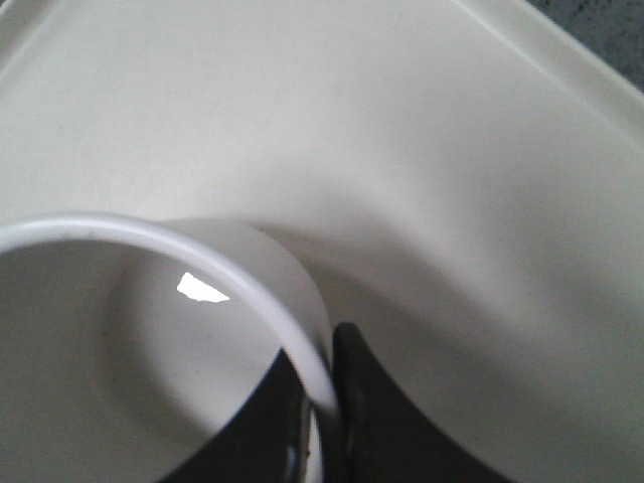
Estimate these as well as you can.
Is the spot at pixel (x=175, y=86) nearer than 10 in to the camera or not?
Yes
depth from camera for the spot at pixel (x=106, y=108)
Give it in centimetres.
19.6 cm
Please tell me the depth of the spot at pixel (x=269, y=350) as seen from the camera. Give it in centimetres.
17.0 cm
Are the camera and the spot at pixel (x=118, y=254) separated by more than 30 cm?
No
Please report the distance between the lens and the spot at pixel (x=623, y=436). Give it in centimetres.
16.7 cm
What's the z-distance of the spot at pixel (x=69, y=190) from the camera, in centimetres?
19.7 cm
